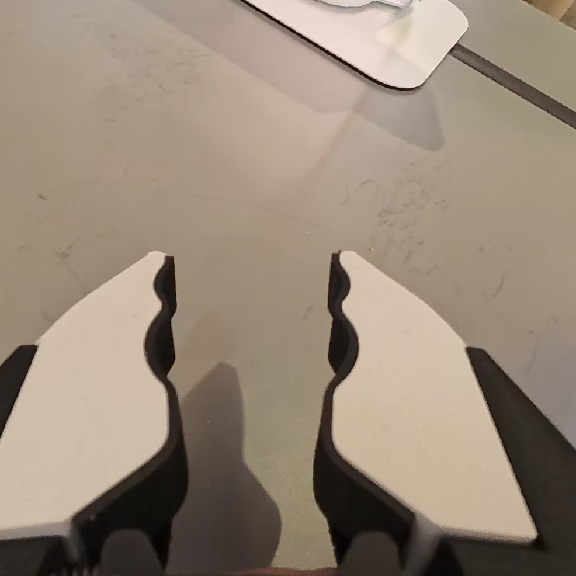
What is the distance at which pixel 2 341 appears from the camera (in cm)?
16.1

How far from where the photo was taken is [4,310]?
0.166m

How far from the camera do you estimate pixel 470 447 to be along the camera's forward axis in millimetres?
74

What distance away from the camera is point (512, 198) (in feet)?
0.986

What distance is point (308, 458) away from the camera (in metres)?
0.174

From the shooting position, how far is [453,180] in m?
0.293

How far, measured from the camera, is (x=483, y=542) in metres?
0.062

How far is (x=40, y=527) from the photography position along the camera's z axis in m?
0.059

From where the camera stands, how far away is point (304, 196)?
0.809 feet
